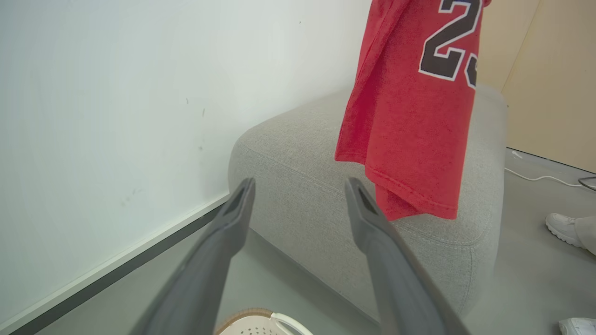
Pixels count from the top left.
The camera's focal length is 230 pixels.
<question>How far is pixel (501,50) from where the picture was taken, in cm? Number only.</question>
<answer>102.9</answer>
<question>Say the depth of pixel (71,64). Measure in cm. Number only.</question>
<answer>35.5</answer>
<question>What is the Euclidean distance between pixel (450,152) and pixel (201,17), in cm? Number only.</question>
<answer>56.3</answer>
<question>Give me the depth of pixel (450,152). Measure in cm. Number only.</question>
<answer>24.0</answer>
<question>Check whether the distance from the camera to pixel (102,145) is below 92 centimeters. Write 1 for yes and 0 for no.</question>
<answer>1</answer>
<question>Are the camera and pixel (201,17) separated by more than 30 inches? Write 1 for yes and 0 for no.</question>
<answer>0</answer>
